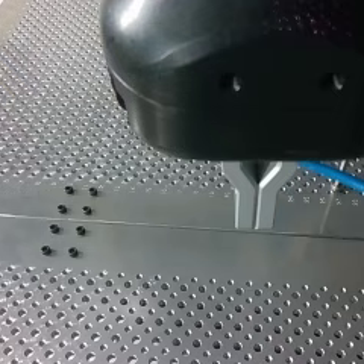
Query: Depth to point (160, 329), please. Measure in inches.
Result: 18.1
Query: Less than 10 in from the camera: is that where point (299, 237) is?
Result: no
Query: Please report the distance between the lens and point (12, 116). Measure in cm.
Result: 69.3
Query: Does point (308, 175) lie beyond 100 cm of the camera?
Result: no
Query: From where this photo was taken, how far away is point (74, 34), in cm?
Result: 83.7
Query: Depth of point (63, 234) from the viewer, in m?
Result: 0.546
